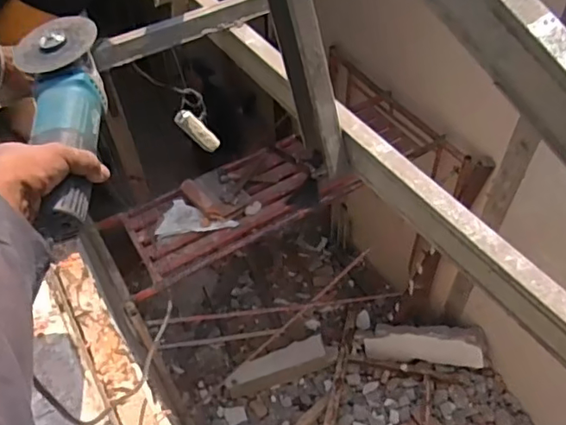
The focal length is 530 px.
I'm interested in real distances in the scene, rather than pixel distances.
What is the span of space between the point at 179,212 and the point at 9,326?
7.257 ft

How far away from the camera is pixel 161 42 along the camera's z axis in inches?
41.99

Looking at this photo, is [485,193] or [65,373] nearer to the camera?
[65,373]

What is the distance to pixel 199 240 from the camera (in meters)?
2.422

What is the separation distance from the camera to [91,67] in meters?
0.593

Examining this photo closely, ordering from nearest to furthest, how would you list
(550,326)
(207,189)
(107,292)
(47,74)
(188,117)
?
(47,74) → (550,326) → (188,117) → (107,292) → (207,189)

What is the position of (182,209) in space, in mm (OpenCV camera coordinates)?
(-471, -14, 2501)

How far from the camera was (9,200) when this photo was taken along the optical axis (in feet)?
1.346

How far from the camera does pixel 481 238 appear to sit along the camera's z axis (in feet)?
2.432

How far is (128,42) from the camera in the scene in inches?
41.03

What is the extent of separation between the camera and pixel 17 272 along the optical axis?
0.356 metres

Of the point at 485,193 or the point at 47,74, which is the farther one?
the point at 485,193

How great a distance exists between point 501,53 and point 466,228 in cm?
27.8

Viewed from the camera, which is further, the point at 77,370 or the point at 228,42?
the point at 228,42

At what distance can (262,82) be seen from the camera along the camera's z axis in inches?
42.18

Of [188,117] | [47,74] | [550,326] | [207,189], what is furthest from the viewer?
[207,189]

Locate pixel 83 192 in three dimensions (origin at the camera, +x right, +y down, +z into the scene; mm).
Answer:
(-185, -19, 495)

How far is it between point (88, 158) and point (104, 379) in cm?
53.9

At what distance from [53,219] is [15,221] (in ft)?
0.255

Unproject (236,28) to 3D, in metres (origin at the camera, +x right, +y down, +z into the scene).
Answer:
(-0.096, -0.382, 1.105)

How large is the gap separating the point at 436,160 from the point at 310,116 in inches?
80.87

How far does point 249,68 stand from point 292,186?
1.509 meters

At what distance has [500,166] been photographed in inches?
104.75
